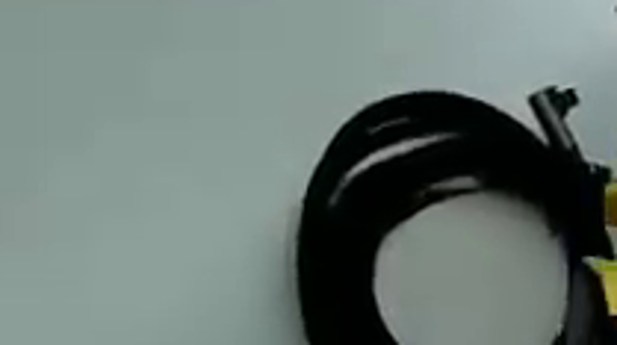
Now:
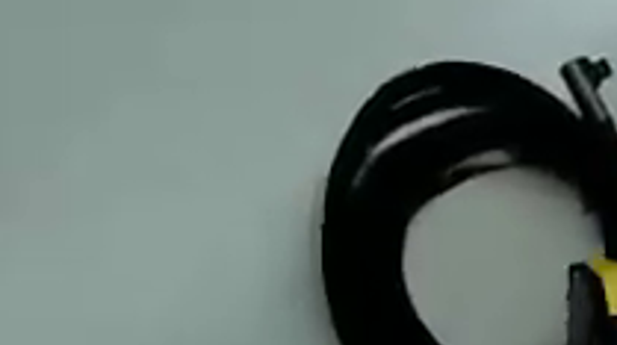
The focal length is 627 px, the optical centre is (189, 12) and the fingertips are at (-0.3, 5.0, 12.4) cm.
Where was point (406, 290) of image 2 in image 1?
[378, 309]
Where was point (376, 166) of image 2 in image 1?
[350, 189]
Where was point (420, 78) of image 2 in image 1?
[393, 106]
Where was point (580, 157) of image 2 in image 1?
[546, 182]
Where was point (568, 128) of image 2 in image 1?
[535, 155]
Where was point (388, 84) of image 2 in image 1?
[362, 112]
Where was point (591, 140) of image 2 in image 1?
[558, 166]
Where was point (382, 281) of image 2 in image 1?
[355, 300]
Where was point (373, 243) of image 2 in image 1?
[347, 263]
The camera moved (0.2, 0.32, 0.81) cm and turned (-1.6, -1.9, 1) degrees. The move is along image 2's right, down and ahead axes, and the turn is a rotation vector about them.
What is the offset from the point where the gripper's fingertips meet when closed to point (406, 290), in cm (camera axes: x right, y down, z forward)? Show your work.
Match in image 1: (378, 309)
Lens distortion: too large to triangulate
Estimated depth: about 13.6 cm
Right of the camera: about 5.3 cm
Down from the camera: about 6.8 cm
From the fingertips = (right, down, depth) - fingertips = (5.3, 6.8, 13.6) - (-0.3, 5.0, 12.4) = (5.6, 1.8, 1.2) cm
Between the fingers? no
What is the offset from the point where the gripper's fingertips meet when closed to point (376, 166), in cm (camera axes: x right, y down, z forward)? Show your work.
Match in image 1: (350, 189)
Lens distortion: too large to triangulate
Estimated depth: about 16.1 cm
Right of the camera: about 5.1 cm
Down from the camera: about 4.2 cm
From the fingertips = (right, down, depth) - fingertips = (5.1, 4.2, 16.1) - (-0.3, 5.0, 12.4) = (5.4, -0.8, 3.7) cm
Between the fingers? no
